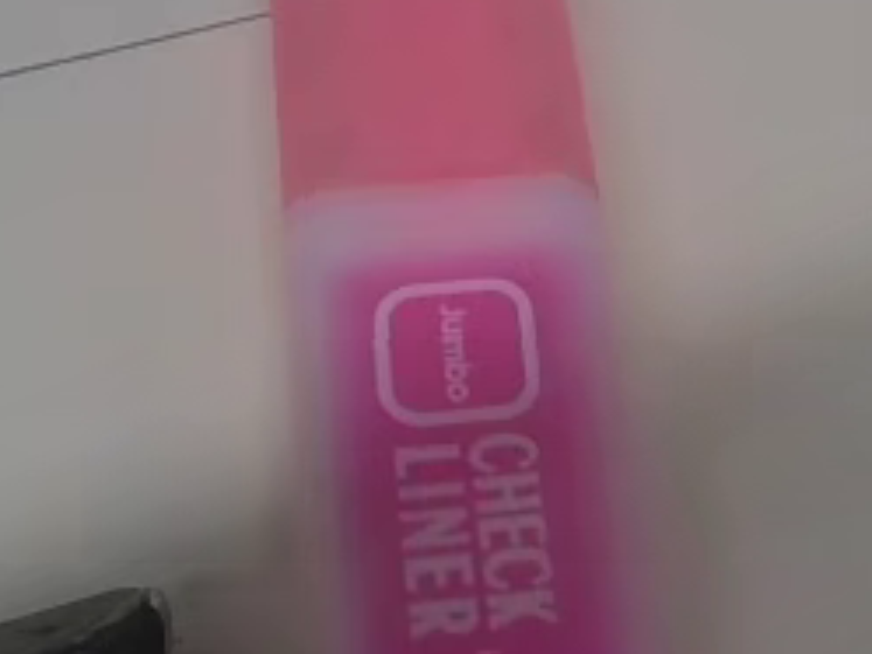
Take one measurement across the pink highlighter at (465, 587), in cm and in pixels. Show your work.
Real size ≈ 2.0 cm
Edge pixels: (335, 602), (638, 568)
Apparent size = √((638 − 335)² + (602 − 568)²) = 305 px
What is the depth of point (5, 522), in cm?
10.9
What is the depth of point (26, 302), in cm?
11.8
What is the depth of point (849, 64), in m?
0.127
